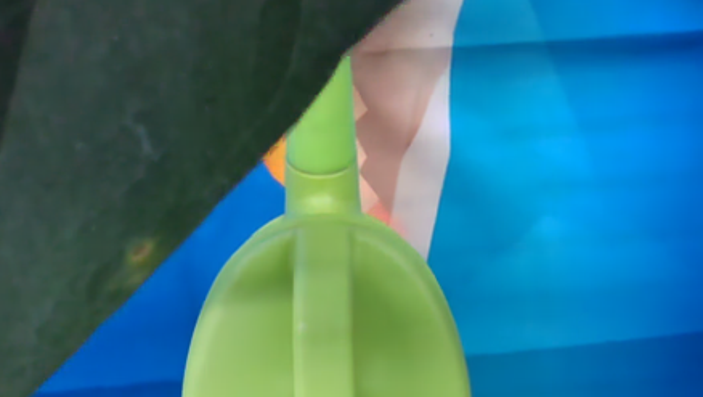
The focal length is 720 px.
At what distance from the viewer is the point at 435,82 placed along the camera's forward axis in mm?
465

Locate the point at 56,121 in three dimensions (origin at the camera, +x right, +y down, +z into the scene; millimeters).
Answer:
(-47, -12, 116)

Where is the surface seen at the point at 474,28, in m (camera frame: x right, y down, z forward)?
(0.076, -0.105, 0.453)

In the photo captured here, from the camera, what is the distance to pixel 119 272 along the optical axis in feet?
0.42

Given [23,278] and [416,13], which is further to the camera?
[416,13]

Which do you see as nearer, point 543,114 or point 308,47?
point 308,47

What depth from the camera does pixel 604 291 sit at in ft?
1.71

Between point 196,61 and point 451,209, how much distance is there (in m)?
0.39

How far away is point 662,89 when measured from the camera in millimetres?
470

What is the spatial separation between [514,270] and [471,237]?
4.1 centimetres

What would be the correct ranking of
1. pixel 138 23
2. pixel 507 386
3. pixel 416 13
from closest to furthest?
pixel 138 23 < pixel 416 13 < pixel 507 386

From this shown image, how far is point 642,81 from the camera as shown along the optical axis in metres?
0.47

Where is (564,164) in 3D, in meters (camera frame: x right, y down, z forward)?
(0.142, -0.022, 0.488)

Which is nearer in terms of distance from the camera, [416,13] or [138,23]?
[138,23]

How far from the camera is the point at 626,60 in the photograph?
46.2 cm

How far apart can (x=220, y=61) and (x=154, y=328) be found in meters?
0.44

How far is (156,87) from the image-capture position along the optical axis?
0.385 feet

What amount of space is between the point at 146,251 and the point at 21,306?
23 millimetres

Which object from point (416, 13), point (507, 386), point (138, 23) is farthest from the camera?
point (507, 386)

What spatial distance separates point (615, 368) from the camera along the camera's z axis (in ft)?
1.78

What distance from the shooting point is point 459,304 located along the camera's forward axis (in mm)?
523

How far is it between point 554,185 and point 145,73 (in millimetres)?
413

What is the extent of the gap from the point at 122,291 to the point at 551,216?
41.2 cm
